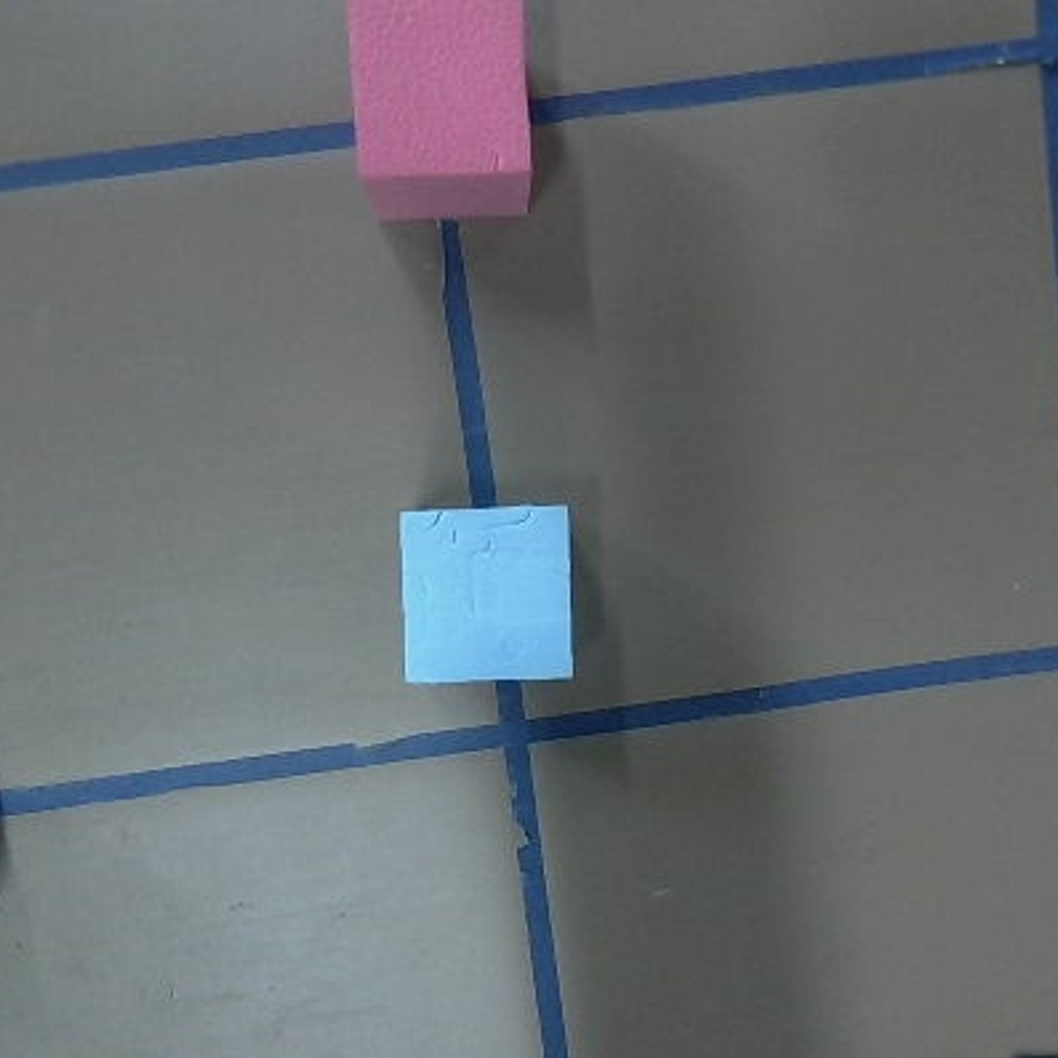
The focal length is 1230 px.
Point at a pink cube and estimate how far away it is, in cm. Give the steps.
Position in the image: (441, 65)
Edges: (355, 111), (526, 104)
Size in pixels = sqrt((526 - 355)^2 + (111 - 104)^2) = 171 px
Physical size: about 5.8 cm
Distance from the camera = focal length * physical size / size in pixels = 1230 * 5.8 / 171 = 41.7 cm
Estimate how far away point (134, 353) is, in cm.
47.7
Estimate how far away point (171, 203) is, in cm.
47.2
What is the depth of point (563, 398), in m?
0.485
